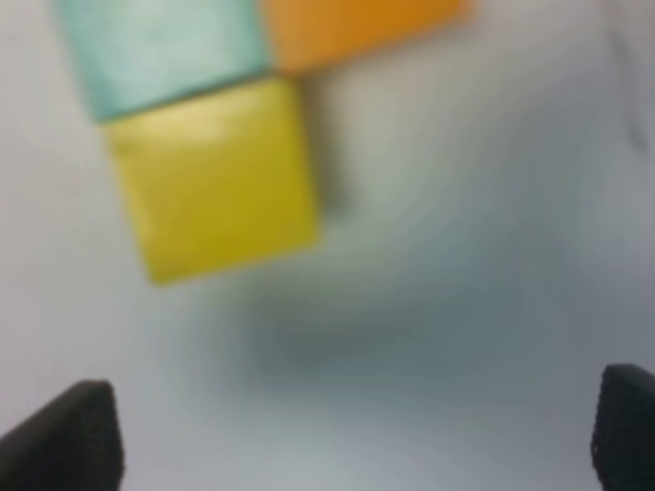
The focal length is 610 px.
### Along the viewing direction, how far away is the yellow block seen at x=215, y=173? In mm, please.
The depth is 132 millimeters.

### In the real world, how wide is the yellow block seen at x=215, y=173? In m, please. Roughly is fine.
Approximately 0.04 meters.

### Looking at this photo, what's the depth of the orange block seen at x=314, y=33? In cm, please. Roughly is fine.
It's about 13 centimeters away.

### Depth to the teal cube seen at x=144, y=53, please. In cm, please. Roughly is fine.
That's 12 centimeters.

